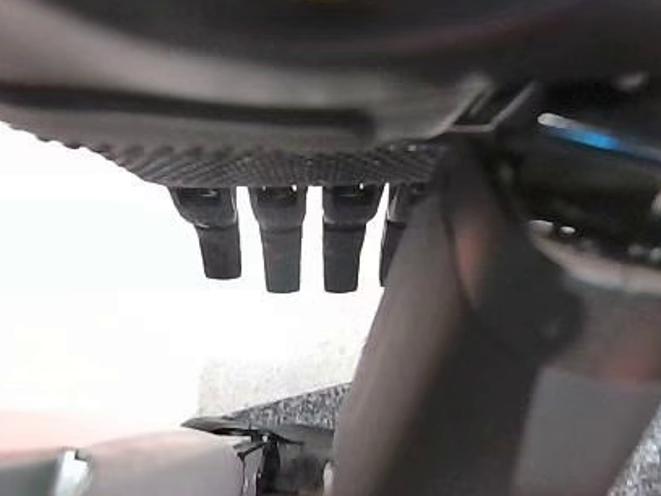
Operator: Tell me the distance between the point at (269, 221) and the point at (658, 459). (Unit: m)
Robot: 0.451 m
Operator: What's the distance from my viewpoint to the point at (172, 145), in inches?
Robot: 2.7 in
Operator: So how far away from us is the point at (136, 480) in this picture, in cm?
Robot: 14.2 cm
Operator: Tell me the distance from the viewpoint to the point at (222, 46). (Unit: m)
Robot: 0.053 m
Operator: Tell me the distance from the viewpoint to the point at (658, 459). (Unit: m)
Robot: 0.426 m
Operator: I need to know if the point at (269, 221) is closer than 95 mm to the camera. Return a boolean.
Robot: false
